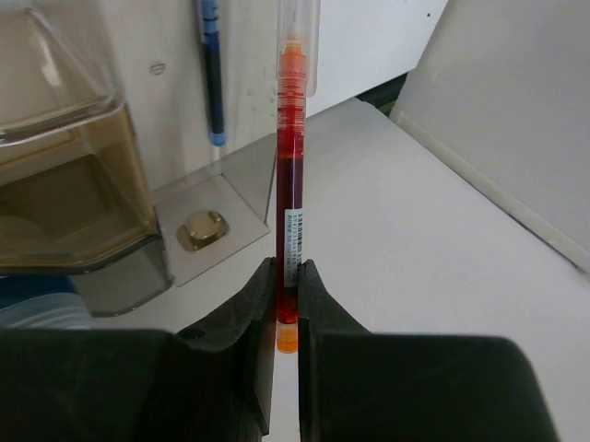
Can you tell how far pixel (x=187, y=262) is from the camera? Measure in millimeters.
251 mm.
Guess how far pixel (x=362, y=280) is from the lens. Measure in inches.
12.3 in.
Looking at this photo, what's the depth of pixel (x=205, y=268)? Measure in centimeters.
25.4 cm.
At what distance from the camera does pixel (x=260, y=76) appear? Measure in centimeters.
23.6 cm.
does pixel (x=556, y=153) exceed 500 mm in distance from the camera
No.
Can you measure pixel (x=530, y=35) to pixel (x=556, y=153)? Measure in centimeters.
10.4 cm.
